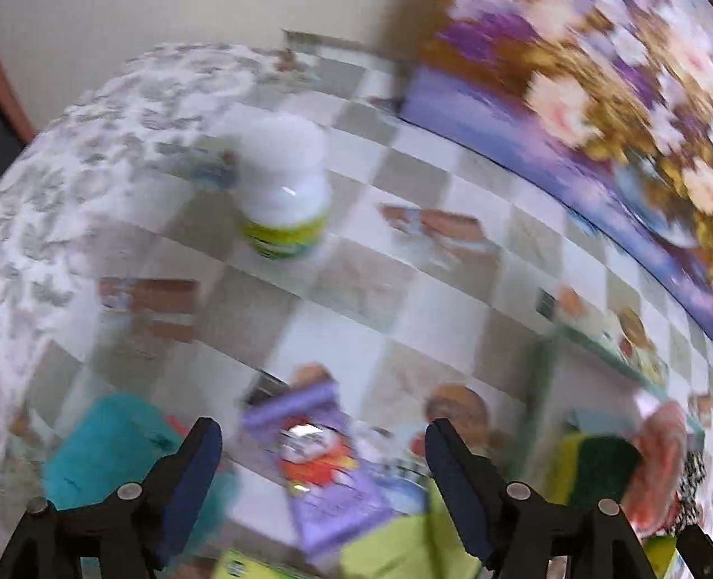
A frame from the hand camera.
Which of point (68,322) and point (502,171) is at the front, depth-wise?
Between point (68,322) and point (502,171), the one closer to the camera is point (68,322).
Is the camera more than 10 cm away from point (260,371)?
Yes
Say which is more distant from the camera: point (562,241) or point (293,245).
Depth comparison of point (562,241) and point (293,245): the farther is point (562,241).
Can you estimate how far point (293,245) is from point (68,322) in cm?
The real-world distance between point (68,322) and point (293,245) is approximately 19.8 cm.
how much further back is point (373,207) compared to point (306,346)
Measure in cm.
The additional distance from the camera to point (373,207), beyond point (306,346), is 5.8 cm.
What distance separates point (373,207) from point (306,346) in cm?
The direct distance between point (373,207) and point (306,346) works out to 13.1 cm.
